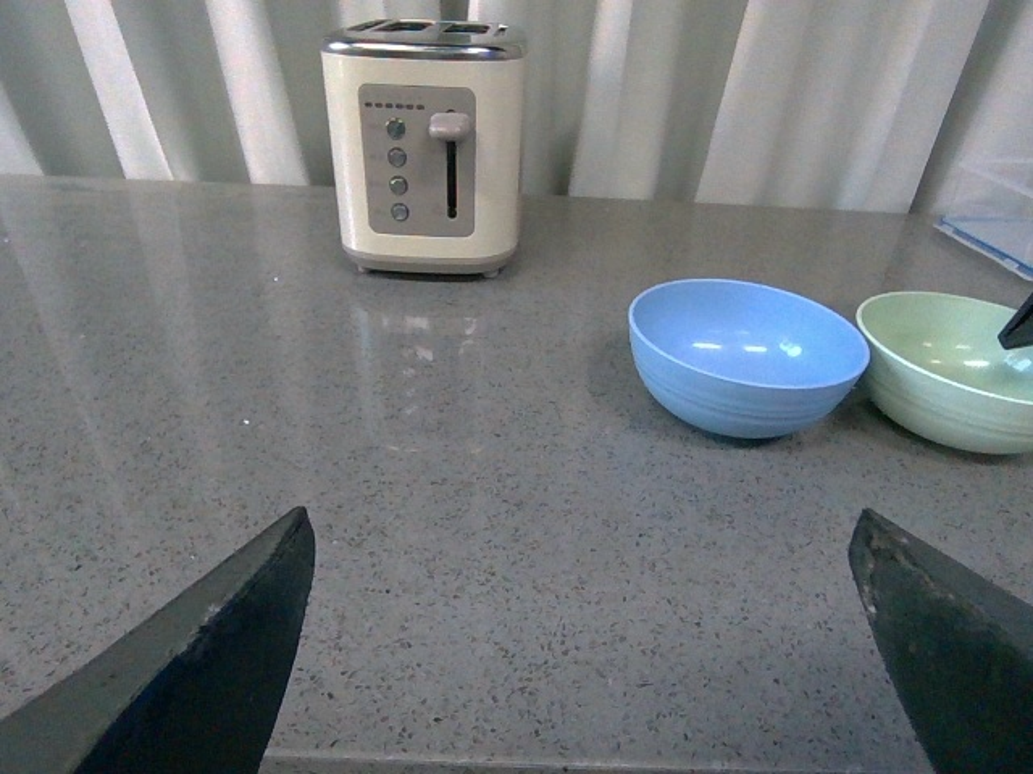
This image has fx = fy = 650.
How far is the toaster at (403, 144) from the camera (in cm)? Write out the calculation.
Actual span ~ 14.6 cm
Endpoints: (331, 142), (520, 149)
Span in the image = sqrt((520 - 331)**2 + (149 - 142)**2) = 189 px
Depth = focal length * actual span / span in the image = 650 * 14.6 / 189 = 50.2 cm
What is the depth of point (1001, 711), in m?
0.074
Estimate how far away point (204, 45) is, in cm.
72.3
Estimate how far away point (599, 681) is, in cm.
24.0
